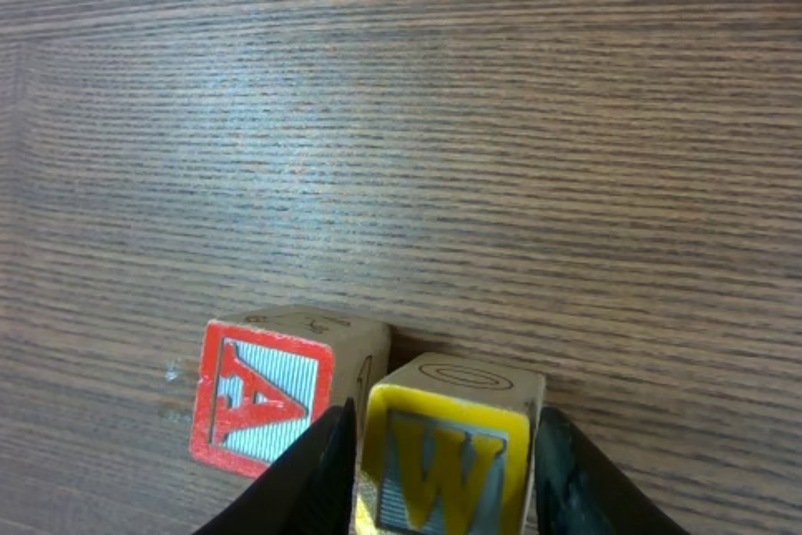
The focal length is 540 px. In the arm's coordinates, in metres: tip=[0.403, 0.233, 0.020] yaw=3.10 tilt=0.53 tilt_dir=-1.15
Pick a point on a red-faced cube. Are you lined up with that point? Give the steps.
Red-faced cube: pixel (293, 358)
Going straight down, the gripper lands at: (444, 432)
Error right in the image ≈ -0.030 m
Error up in the image ≈ 0.011 m
Image right, in the arm's axes = (cos(yaw), sin(yaw)) = (cos(3.10), sin(3.10)) = (-0.999, 0.042)
Image up, in the arm's axes = (-sin(yaw), cos(yaw)) = (-0.042, -0.999)
Move = error right * image right + error up * image up = -0.030 * (-0.999, 0.042) + 0.011 * (-0.042, -0.999) = (0.030, -0.012) m
Goal = tip + move = (0.403, 0.233) + (0.030, -0.012) = (0.433, 0.221) m
Length of the move = sqrt(0.030^2 + (-0.012)^2) = 0.032 m
Lined up (within 0.02 m)? 0.032 >= 0.02, so no
